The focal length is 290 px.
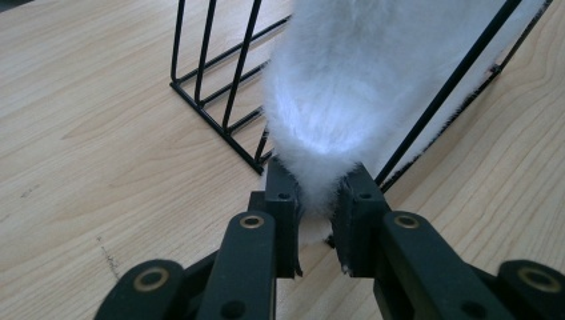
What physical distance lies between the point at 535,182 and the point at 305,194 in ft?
0.535

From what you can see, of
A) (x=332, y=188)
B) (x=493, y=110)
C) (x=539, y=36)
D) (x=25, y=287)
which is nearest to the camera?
(x=332, y=188)

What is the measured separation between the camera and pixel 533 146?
18.5 cm

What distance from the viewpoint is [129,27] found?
25.2 centimetres

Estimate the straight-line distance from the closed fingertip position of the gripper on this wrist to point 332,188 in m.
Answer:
0.022

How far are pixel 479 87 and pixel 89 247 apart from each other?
10.73 inches

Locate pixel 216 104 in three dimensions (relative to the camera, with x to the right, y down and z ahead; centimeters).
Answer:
(-4.7, -3.9, 20.4)

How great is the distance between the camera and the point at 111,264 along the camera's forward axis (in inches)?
5.87

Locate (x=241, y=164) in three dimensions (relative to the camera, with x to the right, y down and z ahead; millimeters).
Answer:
(-25, 3, 179)

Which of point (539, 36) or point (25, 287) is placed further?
point (539, 36)

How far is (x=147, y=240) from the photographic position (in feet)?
0.510

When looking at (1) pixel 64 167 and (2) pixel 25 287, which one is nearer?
(2) pixel 25 287

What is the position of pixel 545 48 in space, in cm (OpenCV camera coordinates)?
(21.3, -9.1, 23.3)

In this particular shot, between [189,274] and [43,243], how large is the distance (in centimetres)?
14.6

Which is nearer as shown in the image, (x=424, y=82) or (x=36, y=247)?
(x=424, y=82)

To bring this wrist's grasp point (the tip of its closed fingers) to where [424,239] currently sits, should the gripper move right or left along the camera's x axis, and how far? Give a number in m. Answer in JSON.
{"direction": "right", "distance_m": 0.021}

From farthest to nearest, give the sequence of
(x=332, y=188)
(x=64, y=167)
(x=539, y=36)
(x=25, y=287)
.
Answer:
(x=539, y=36) → (x=64, y=167) → (x=25, y=287) → (x=332, y=188)

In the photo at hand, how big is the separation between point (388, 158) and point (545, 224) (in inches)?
4.58

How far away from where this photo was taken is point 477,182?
172 mm

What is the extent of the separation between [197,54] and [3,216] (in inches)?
6.43

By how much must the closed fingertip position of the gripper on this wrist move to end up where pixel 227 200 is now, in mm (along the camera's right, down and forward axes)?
(-42, 16, 53)

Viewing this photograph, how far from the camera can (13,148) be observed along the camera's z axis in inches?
7.34

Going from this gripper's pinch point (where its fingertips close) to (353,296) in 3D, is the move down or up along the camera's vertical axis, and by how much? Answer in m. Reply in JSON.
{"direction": "down", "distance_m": 0.059}

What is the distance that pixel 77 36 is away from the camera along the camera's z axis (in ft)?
0.808

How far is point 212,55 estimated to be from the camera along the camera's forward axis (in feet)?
0.761

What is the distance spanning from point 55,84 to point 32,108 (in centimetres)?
2.5

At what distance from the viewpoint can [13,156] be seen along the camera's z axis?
183mm
